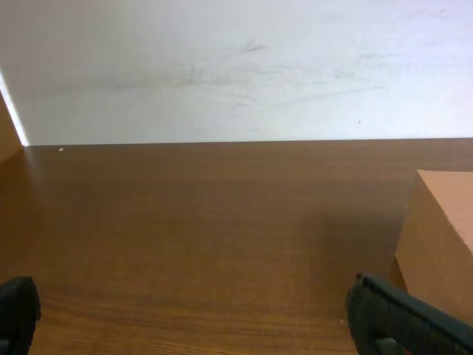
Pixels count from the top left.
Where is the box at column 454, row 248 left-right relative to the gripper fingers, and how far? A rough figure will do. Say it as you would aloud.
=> right seventeen centimetres
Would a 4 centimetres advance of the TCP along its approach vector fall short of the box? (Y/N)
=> Y
